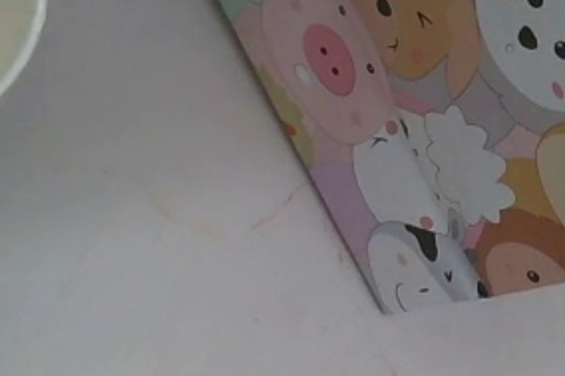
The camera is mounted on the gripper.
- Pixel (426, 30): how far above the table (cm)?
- 8.9 cm
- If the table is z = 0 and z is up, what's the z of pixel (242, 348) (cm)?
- 0.0 cm
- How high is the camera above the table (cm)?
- 27.3 cm
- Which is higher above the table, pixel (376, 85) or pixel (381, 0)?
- pixel (381, 0)
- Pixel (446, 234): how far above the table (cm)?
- 4.7 cm
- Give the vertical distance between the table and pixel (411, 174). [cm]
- 4.5 cm
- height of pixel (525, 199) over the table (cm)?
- 9.4 cm
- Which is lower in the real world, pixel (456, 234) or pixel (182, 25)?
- pixel (182, 25)
